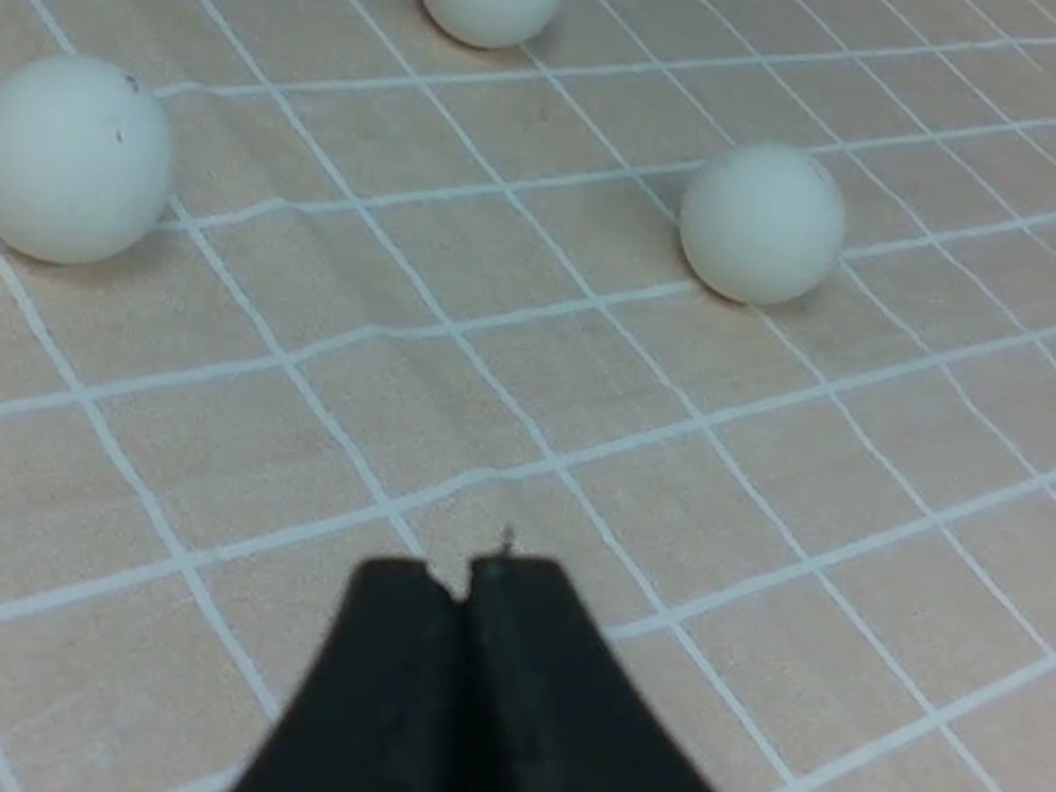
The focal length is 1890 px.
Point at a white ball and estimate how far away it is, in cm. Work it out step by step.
Location: (68, 143)
Opposite edges: (68, 57), (68, 262)
Size in the image = 262 - 57 = 205 px
Real size: about 3.8 cm
Depth = focal length * real size / size in the image = 1890 * 3.8 / 205 = 35.0 cm
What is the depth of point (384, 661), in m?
0.099
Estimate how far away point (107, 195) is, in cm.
34.2
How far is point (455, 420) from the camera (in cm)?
37.8
